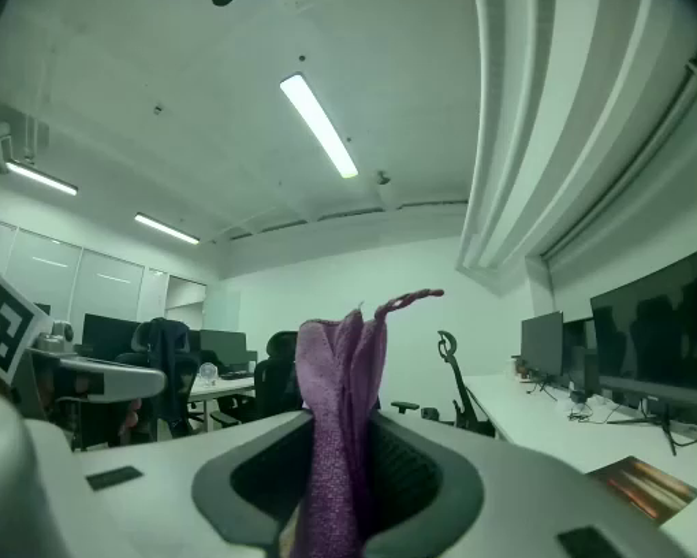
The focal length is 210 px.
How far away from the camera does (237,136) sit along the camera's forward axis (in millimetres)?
2020

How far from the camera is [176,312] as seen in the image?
11.398ft

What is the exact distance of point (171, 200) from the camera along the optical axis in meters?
2.838

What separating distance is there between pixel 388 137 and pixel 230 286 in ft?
12.533

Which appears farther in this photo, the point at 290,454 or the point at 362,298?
the point at 362,298

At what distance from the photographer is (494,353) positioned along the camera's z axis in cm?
198.6

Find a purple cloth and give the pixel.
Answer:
(338,416)

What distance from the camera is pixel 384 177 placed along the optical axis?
221.7 cm

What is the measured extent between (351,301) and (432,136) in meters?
2.284

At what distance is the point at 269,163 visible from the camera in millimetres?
2509

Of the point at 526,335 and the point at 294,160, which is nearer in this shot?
the point at 526,335

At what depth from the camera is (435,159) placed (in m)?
2.361

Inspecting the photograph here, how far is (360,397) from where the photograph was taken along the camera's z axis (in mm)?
89

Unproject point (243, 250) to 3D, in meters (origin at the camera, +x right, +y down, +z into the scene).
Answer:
(-2.226, -0.639, 4.155)

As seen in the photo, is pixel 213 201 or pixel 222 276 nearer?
pixel 213 201

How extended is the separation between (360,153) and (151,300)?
172.73 inches

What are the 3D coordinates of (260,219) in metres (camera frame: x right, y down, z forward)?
(-1.704, -1.190, 3.831)

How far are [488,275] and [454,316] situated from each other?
68.5 cm
